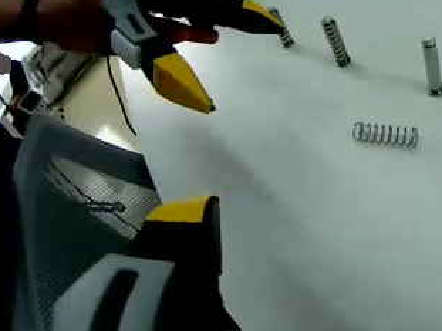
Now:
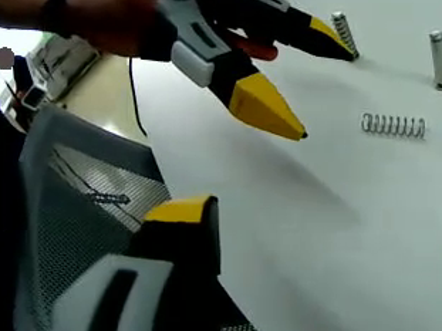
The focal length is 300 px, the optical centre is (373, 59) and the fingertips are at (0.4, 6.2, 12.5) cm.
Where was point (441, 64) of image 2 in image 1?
[434, 70]
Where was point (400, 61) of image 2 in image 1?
[391, 66]
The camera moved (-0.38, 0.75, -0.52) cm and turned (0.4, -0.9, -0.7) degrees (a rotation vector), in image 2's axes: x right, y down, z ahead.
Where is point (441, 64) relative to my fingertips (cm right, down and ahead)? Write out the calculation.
In image 1: (434, 70)
Lens distortion: small
Without the rotation = (434, 70) rotated by (-0.4, 0.9, 0.7) degrees = (439, 73)
Shift in y = 73 − 64 = 9 px, too small to triangulate
Estimated depth ≈ 25.2 cm
Right of the camera = (x − centre x) × depth / focal length = (441 − 373) × 25.2 / 300 = 5.7 cm
Down from the camera = (y − centre y) × depth / focal length = (64 − 59) × 25.2 / 300 = 0.4 cm
Offset = (right, down, depth) − fingertips = (5.7, 0.4, 25.2) − (0.4, 6.2, 12.5) = (5.3, -5.8, 12.7) cm
Between the fingers? no
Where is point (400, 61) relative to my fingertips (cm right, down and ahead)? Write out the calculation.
In image 1: (391, 66)
Lens distortion: small
Without the rotation = (391, 66) rotated by (-0.4, 0.9, 0.7) degrees = (396, 68)
Shift in y = 68 − 61 = 7 px, too small to triangulate
Estimated depth ≈ 31.1 cm
Right of the camera = (x − centre x) × depth / focal length = (400 − 373) × 31.1 / 300 = 2.8 cm
Down from the camera = (y − centre y) × depth / focal length = (61 − 59) × 31.1 / 300 = 0.2 cm
Offset = (right, down, depth) − fingertips = (2.8, 0.2, 31.1) − (0.4, 6.2, 12.5) = (2.4, -6.0, 18.6) cm
Between the fingers? no
